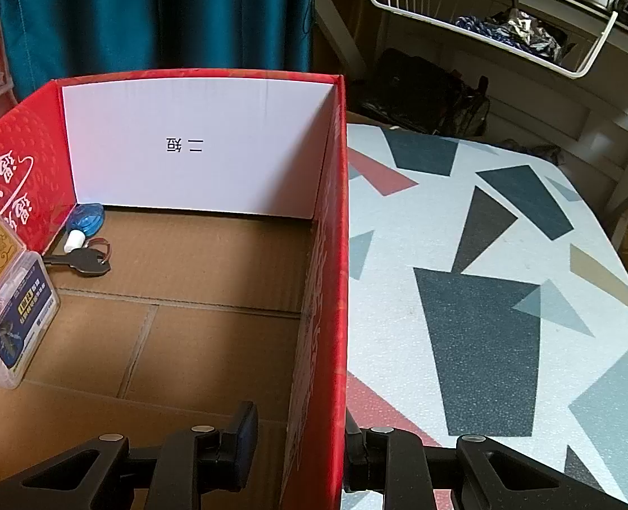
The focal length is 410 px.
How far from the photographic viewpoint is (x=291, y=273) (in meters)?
0.304

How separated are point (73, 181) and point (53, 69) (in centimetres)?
29.8

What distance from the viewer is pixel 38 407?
0.635 ft

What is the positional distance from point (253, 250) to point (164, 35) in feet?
1.338

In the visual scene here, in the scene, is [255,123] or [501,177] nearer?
[255,123]

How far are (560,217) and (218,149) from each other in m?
0.388

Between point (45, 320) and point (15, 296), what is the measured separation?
0.037 meters

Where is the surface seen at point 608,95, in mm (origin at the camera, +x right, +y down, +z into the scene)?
(761, -444, 841)

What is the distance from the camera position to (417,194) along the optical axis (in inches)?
16.79

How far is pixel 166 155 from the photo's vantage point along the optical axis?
0.997ft

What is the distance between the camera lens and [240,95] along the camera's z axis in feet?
0.926

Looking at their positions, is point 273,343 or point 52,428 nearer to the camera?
point 52,428

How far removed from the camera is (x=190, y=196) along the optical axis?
33.2 centimetres

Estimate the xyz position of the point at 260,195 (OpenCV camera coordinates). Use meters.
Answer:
(-0.042, -0.048, 0.331)

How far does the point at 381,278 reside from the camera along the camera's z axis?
1.066 ft

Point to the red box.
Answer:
(322, 279)

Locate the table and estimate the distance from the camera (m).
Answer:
[507, 268], 0.352 m

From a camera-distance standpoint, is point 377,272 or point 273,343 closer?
point 273,343

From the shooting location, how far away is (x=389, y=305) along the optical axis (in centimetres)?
30.4
